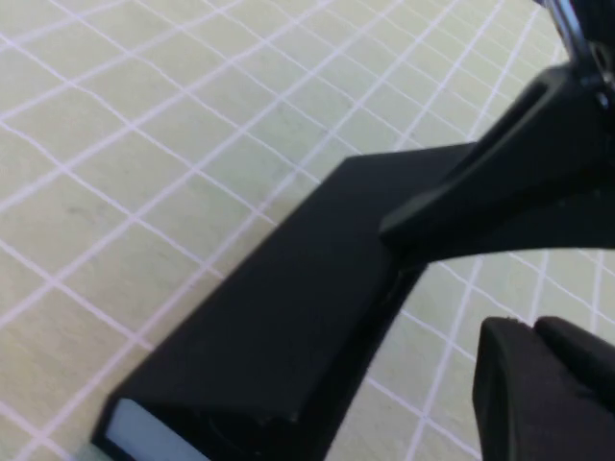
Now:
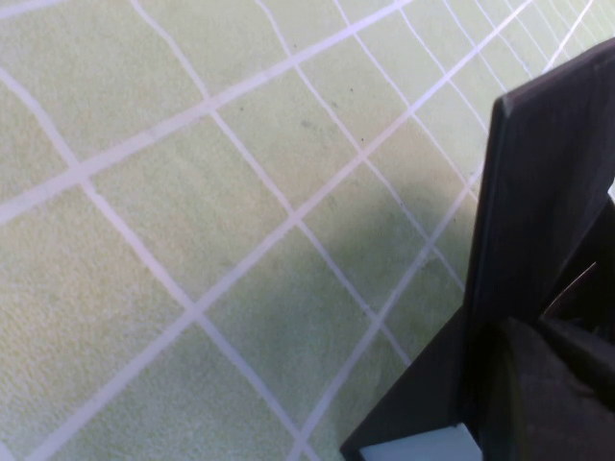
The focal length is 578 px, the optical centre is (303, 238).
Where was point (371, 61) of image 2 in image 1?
[151, 144]
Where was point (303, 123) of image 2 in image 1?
[70, 210]
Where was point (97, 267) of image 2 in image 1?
out of view
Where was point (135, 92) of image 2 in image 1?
out of view
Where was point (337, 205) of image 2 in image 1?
[101, 262]
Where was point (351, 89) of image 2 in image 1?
[126, 171]
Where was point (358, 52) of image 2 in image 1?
[137, 141]
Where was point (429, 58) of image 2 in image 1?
[221, 123]
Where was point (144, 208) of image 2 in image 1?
out of view
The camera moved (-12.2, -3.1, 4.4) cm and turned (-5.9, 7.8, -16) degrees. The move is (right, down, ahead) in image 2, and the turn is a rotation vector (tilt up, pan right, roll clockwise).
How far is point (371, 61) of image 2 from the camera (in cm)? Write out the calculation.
Same point in image 1: (151, 144)
Lens distortion: small
Without the rotation = (151, 144) rotated by (5.9, -7.8, 16) degrees = (102, 24)
Shift in x = 102 - 371 = -269 px
Pixels from centre = 102 - 303 = -201 px
Depth = (focal length × move right - pixels from centre × move ahead) / shift = (578 × (-12.2) - (-201) × 4.4) / (-269) = (-7051.6 - (-884.4)) / (-269) = -6167.2 / (-269) = 22.9 cm
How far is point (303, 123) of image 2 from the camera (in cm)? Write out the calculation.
Same point in image 1: (70, 210)
Lens distortion: small
Without the rotation = (70, 210) rotated by (5.9, -7.8, 16) degrees = (-4, 66)
Shift in x = -4 - 303 = -307 px
Pixels from centre = -4 - 303 = -307 px
Depth = (focal length × move right - pixels from centre × move ahead) / shift = (578 × (-12.2) - (-307) × 4.4) / (-307) = (-7051.6 - (-1350.8)) / (-307) = -5700.8 / (-307) = 18.6 cm
